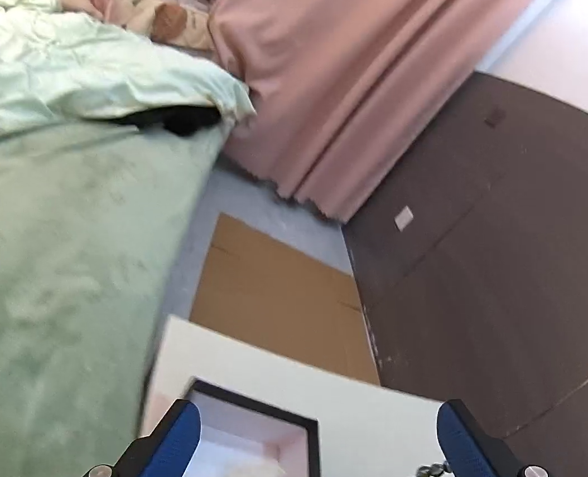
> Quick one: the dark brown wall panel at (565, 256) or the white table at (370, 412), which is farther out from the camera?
The dark brown wall panel.
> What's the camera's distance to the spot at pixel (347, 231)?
184.4 centimetres.
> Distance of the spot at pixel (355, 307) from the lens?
138.1 centimetres.
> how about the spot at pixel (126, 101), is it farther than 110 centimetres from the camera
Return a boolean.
False
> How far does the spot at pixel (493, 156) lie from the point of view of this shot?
111.2 centimetres.
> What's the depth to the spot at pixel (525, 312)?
73.9 centimetres.
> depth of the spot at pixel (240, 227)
137.8 centimetres.
